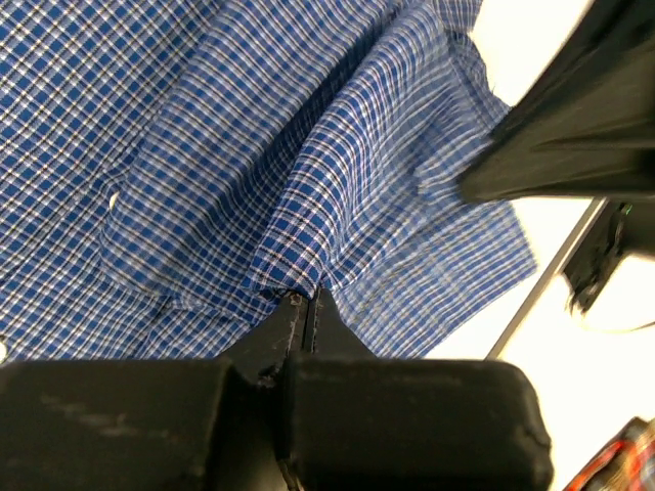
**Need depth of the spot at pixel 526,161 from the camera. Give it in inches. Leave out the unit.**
6.3

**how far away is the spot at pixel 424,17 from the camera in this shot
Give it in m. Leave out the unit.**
0.185

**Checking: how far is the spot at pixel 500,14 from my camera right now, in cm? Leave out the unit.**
28.1

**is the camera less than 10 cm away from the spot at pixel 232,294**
No.

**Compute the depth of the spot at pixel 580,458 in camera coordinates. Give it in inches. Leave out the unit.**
21.9

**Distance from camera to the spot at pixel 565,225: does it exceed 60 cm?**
No.

